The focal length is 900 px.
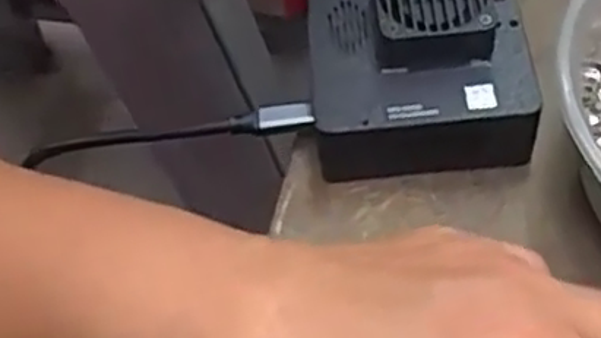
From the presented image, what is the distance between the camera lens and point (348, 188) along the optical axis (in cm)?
32.4

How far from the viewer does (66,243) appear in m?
0.254

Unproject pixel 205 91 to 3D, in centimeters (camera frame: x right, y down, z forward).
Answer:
(-7.1, -6.0, 69.4)

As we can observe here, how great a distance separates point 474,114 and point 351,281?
10.0cm

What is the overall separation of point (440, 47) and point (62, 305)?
14.6cm

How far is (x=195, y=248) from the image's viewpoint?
23.8 centimetres

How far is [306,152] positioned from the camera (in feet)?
1.075

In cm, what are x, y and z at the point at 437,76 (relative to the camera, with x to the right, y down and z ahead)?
(4.8, -3.2, 30.5)

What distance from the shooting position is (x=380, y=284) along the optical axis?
0.217 m

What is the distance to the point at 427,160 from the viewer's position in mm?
320

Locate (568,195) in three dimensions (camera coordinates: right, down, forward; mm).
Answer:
(96, 9, 313)

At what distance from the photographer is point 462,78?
0.998 ft

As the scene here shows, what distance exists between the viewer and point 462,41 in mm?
301

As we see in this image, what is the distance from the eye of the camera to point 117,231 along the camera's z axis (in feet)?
0.833
